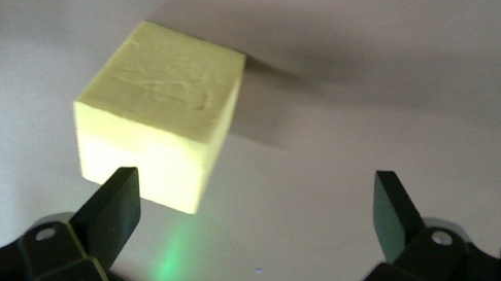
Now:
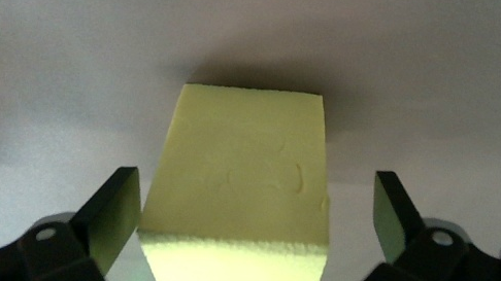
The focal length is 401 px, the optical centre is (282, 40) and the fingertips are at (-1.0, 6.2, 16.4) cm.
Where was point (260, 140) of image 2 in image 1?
[185, 70]
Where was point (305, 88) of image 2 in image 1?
[236, 46]
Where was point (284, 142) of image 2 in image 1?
[202, 76]
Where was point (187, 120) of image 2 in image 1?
[136, 44]
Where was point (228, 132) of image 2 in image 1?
[164, 59]
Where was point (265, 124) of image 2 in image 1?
[194, 61]
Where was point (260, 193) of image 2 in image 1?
[172, 102]
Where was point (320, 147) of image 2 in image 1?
[229, 86]
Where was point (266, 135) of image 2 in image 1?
[192, 68]
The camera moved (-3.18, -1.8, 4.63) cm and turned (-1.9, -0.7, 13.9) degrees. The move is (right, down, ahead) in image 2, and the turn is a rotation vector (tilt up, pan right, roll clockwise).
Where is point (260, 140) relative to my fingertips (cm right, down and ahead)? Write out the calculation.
In image 1: (185, 70)
Lens distortion: small
Corrected for the turn = (185, 70) rotated by (1.9, 0.7, -13.9) degrees = (199, 78)
Disparity in y = 78 - 140 = -62 px
Pixels from centre = 78 - 40 = 38 px
Depth = (focal length * move down - pixels from centre * move ahead) / disparity = (401 * (-1.8) - 38 * 4.63) / (-62) = (-721.8 - 175.94) / (-62) = -897.74 / (-62) = 14.5 cm
Right of the camera = (x - centre x) * depth / focal length = (260 - 282) * 14.5 / 401 = -0.8 cm
Down from the camera = (y - centre y) * depth / focal length = (140 - 40) * 14.5 / 401 = 3.6 cm
Offset = (right, down, depth) - fingertips = (-0.8, 3.6, 14.5) - (-1.0, 6.2, 16.4) = (0.2, -2.6, -1.9) cm
Between the fingers? no
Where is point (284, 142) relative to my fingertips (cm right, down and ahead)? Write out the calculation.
In image 1: (202, 76)
Lens distortion: small
Corrected for the turn = (202, 76) rotated by (1.9, 0.7, -13.9) degrees = (217, 80)
Disparity in x = 217 - 284 = -67 px
Pixels from centre = 217 - 282 = -65 px
Depth = (focal length * move right - pixels from centre * move ahead) / disparity = (401 * (-3.18) - (-65) * 4.63) / (-67) = (-1275.18 - (-300.95)) / (-67) = -974.23 / (-67) = 14.5 cm
Right of the camera = (x - centre x) * depth / focal length = (284 - 282) * 14.5 / 401 = 0.1 cm
Down from the camera = (y - centre y) * depth / focal length = (142 - 40) * 14.5 / 401 = 3.7 cm
Offset = (right, down, depth) - fingertips = (0.1, 3.7, 14.5) - (-1.0, 6.2, 16.4) = (1.1, -2.5, -1.9) cm
Between the fingers? no
